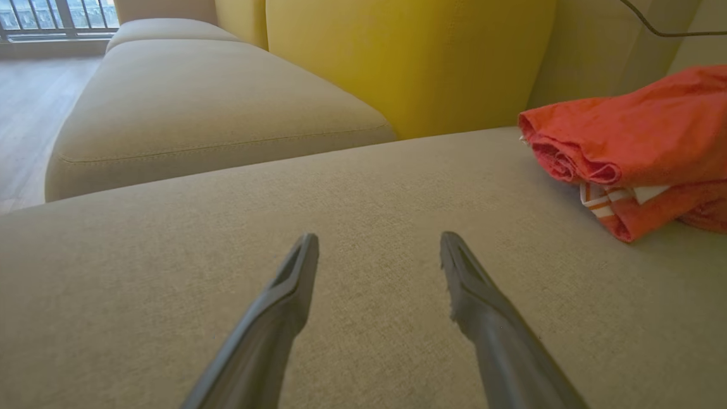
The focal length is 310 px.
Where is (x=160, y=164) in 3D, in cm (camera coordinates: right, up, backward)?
(-29.1, 5.8, -44.4)

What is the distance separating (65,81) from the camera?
170.9 cm

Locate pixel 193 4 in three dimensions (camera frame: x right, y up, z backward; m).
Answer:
(-1.072, 1.264, -1.878)

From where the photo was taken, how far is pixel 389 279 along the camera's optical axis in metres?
0.185

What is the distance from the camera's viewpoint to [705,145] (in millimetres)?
211

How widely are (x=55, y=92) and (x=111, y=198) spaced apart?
2.011m

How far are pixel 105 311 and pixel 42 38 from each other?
3353 millimetres

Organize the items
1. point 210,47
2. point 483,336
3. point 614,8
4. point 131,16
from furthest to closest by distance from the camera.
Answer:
point 131,16
point 210,47
point 614,8
point 483,336

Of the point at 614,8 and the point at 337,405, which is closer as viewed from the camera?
the point at 337,405

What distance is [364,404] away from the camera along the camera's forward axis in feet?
0.424

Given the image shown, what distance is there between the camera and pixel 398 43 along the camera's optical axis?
0.601m

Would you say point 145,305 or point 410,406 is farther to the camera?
point 145,305

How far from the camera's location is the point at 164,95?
1.849ft

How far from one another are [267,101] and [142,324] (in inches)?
19.37

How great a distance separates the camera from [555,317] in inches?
6.72

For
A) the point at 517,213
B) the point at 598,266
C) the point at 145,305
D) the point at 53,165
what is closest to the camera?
the point at 145,305

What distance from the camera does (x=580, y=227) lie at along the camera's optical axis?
0.799 ft

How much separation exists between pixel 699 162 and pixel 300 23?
1066 millimetres

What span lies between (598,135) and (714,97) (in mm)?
100

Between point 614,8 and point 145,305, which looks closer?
point 145,305

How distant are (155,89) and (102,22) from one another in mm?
2767

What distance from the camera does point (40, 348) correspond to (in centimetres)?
14.0

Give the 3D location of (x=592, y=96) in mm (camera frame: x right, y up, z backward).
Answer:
(456, 216, -575)
